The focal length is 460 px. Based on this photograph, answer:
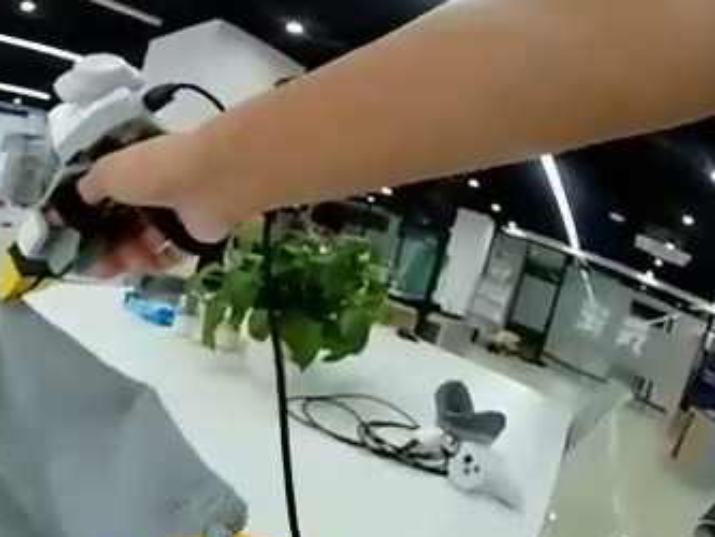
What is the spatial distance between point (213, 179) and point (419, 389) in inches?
38.92

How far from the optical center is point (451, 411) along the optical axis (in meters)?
0.883

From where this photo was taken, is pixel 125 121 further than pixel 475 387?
No

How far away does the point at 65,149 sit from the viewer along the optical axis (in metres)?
0.264

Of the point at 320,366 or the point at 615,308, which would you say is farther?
the point at 615,308

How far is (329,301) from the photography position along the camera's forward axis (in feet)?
2.567

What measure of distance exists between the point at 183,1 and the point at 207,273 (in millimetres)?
3396

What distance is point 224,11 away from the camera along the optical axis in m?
3.343

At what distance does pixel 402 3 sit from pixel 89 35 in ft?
10.975

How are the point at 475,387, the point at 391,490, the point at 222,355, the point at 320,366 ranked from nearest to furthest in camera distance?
the point at 391,490, the point at 222,355, the point at 320,366, the point at 475,387

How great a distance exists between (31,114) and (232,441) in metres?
6.107

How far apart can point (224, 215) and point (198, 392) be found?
49.9 centimetres

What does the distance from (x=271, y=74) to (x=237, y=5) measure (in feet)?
2.227

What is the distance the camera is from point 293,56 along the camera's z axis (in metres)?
3.998

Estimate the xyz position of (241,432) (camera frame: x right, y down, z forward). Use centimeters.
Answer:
(-15.4, 22.5, 58.0)

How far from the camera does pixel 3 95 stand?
14.057ft

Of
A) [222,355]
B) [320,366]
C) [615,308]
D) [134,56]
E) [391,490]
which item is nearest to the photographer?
[391,490]

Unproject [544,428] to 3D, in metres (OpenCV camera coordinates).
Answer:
(0.542, 0.410, 1.141)

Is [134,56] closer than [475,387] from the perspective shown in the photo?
No

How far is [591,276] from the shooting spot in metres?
6.109

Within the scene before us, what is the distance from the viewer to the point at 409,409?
0.944 metres

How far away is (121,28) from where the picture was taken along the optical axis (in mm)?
3795

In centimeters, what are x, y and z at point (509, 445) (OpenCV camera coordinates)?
(35.1, 36.3, 90.5)
